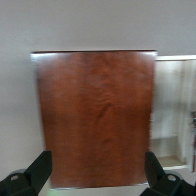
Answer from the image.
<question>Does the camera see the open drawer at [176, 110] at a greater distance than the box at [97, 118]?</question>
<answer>Yes.</answer>
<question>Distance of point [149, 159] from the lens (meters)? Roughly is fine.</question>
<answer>0.13 meters.</answer>
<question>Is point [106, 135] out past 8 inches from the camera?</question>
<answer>Yes.</answer>
